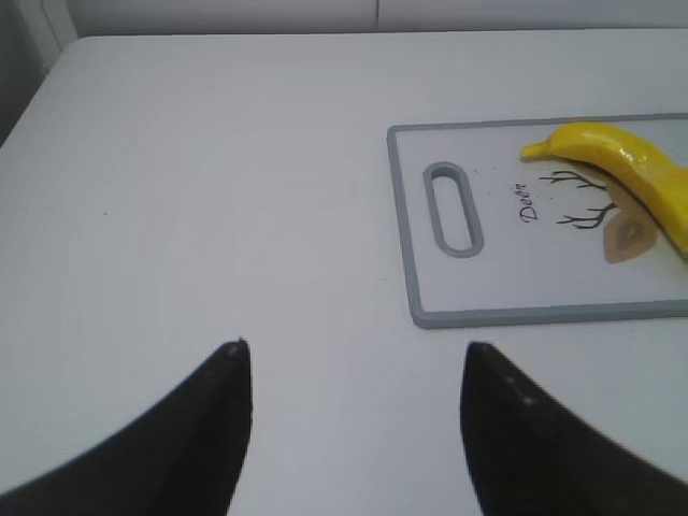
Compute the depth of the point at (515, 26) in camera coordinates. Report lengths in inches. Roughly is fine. Maybe 26 in.
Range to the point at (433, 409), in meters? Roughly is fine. Maybe 0.35 m.
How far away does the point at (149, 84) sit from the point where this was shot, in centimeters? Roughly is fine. 59 cm.
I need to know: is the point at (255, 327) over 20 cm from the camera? yes
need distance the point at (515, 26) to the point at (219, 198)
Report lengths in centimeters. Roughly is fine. Looks like 44 cm.
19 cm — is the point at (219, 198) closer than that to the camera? no
